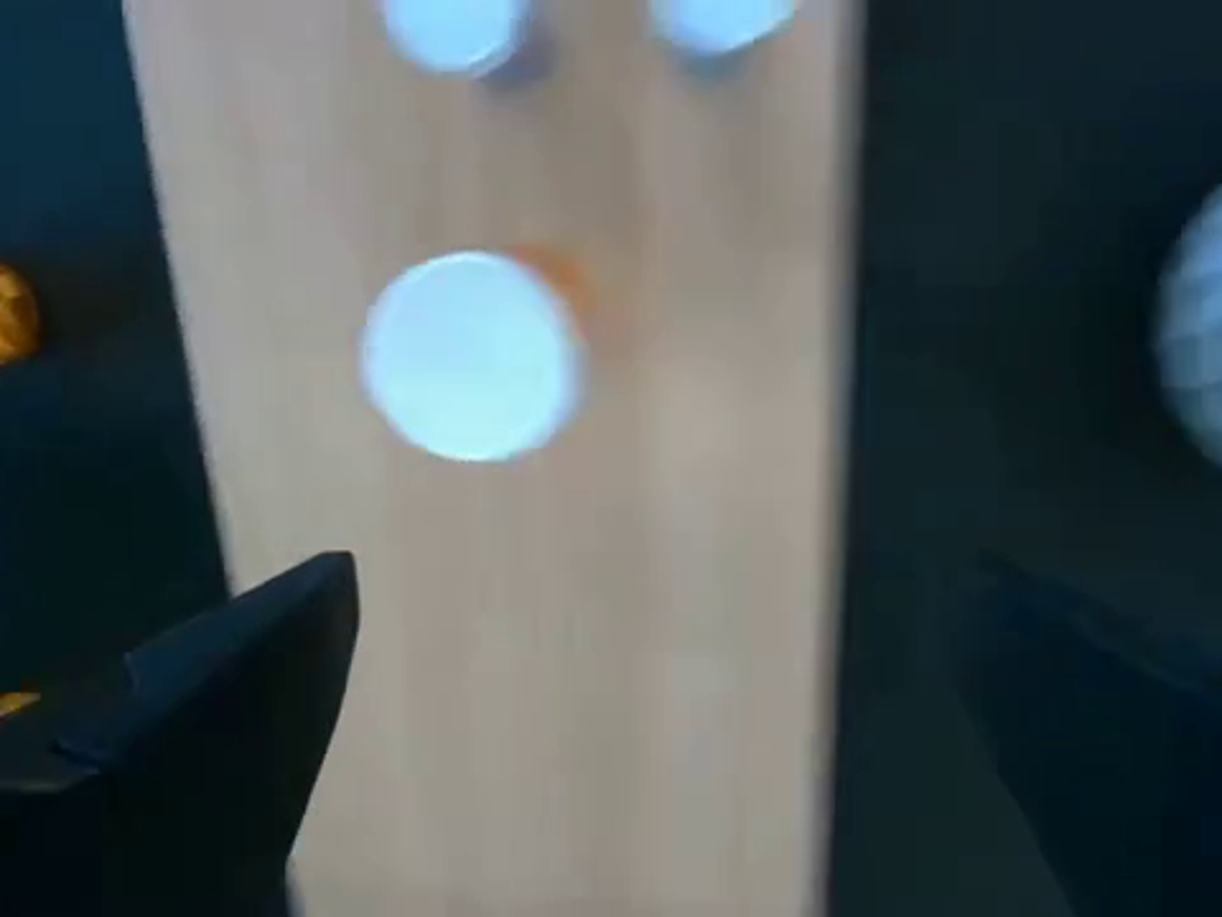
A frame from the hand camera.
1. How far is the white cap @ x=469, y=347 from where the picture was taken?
It's roughly 7.1 in from the lens.
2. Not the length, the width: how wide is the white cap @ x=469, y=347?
My estimate is 1.9 in.
